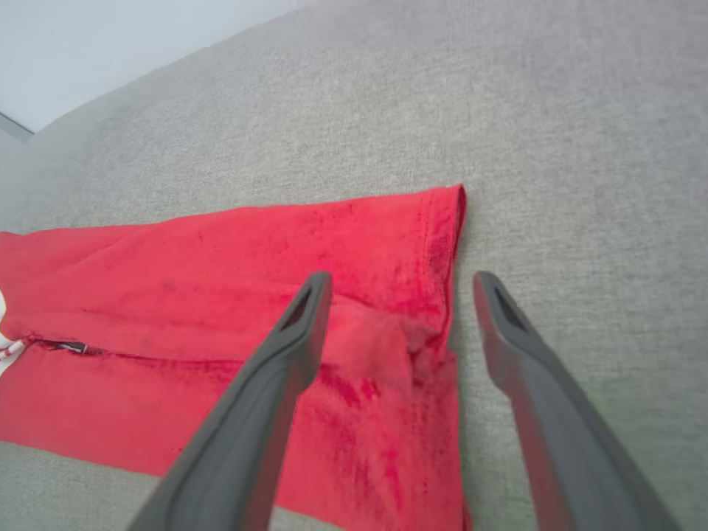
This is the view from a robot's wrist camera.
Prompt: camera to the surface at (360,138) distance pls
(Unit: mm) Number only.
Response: 214

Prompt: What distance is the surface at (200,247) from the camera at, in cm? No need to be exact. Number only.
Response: 22

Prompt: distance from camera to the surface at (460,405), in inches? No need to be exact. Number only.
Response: 5

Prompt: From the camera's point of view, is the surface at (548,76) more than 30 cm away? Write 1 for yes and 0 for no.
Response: 0

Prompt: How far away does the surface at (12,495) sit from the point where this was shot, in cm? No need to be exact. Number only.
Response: 25

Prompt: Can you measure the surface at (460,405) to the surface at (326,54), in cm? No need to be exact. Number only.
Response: 27

